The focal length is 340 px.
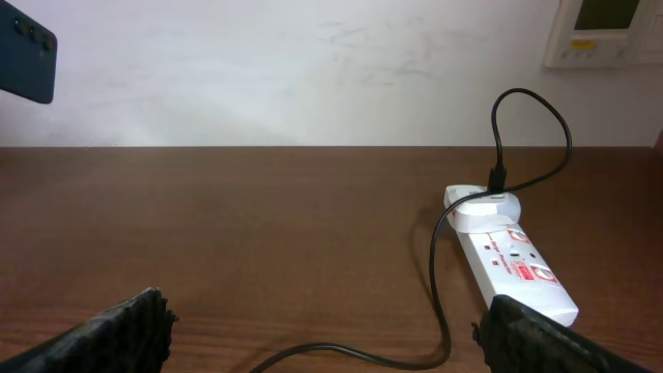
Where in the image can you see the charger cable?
(437, 300)

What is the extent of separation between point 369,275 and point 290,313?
0.088m

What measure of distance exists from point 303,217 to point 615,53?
1.817 ft

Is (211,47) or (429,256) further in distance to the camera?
(211,47)

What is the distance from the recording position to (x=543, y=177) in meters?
0.490

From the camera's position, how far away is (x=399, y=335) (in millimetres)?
278

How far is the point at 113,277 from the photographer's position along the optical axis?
341mm

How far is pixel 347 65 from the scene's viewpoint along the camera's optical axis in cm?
55.8

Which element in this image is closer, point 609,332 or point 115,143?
point 609,332

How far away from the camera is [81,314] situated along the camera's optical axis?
0.301 meters

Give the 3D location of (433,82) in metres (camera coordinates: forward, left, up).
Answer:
(0.567, -0.177, 0.174)

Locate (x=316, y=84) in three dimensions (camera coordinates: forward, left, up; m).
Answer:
(0.576, 0.021, 0.173)

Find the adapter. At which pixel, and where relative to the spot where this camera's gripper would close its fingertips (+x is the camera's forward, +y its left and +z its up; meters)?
(487, 203), offset (0.252, -0.164, 0.016)

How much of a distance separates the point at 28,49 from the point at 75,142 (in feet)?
1.290

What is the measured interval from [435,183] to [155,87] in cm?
50.1

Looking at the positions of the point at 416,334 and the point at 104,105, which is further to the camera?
the point at 104,105

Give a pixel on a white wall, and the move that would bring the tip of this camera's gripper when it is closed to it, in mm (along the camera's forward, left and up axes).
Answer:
(310, 72), offset (470, 31, 225)

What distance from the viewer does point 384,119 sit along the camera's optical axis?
1.974 ft

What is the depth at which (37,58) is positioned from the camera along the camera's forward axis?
1.069 feet

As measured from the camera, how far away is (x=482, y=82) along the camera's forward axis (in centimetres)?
56.3
